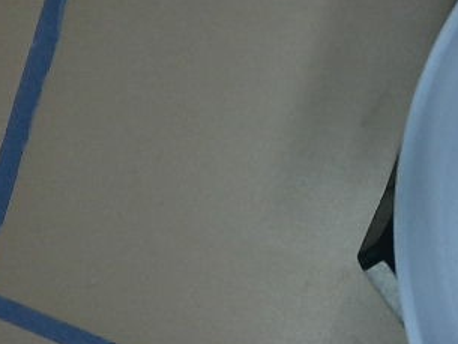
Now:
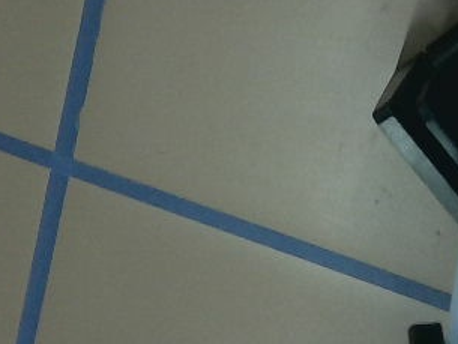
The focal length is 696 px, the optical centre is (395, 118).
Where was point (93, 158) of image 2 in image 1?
[8, 289]
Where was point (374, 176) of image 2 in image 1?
[345, 323]
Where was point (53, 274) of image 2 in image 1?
out of view
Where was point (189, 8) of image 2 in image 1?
[136, 114]
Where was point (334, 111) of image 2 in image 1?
[300, 243]
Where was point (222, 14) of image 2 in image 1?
[174, 123]
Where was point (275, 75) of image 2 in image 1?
[232, 197]
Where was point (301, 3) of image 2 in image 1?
[267, 114]
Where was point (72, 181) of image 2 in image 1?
out of view
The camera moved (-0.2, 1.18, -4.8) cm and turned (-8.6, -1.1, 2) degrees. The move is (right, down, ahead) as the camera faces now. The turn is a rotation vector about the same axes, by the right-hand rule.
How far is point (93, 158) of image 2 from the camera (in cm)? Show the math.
Match in image 1: (8, 289)
Lens distortion: small
Corrected for the turn = (8, 289) rotated by (8.6, 1.1, -2) degrees = (39, 193)
Disparity in x = 39 - 93 = -54 px
Pixels from centre = 39 - 395 = -356 px
Depth = (focal length * move right - pixels from centre * move ahead) / disparity = (696 * (-0.2) - (-356) * (-4.8)) / (-54) = (-139.2 - 1708.8) / (-54) = -1848 / (-54) = 34.2 cm
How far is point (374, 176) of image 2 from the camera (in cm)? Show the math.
Match in image 1: (345, 323)
Lens distortion: small
Corrected for the turn = (345, 323) rotated by (8.6, 1.1, -2) degrees = (365, 215)
Disparity in y = 215 - 176 = 39 px
Pixels from centre = 215 - 118 = 97 px
Depth = (focal length * move down - pixels from centre * move ahead) / disparity = (696 * 1.18 - 97 * (-4.8)) / 39 = (821.28 - (-465.6)) / 39 = 1286.88 / 39 = 33.0 cm
